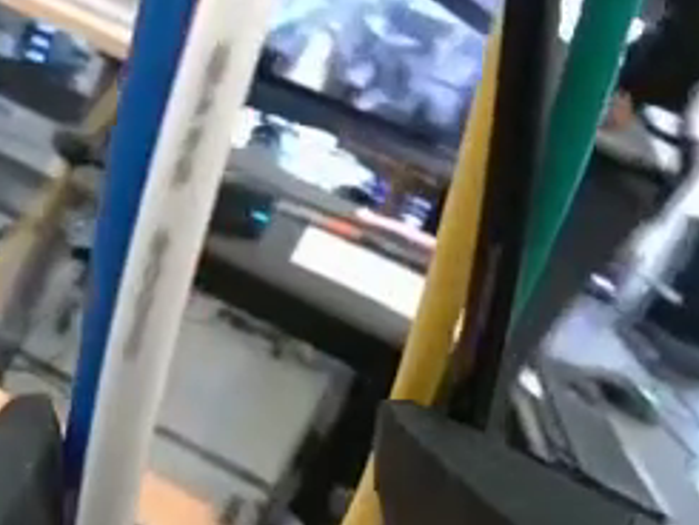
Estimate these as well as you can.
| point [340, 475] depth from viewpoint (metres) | 0.89 |
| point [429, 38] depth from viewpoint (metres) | 1.15 |
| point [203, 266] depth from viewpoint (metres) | 0.90 |
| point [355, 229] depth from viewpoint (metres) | 1.21 |
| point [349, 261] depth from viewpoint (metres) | 1.05 |
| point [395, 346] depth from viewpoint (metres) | 0.89 |
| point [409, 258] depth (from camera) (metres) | 1.22 |
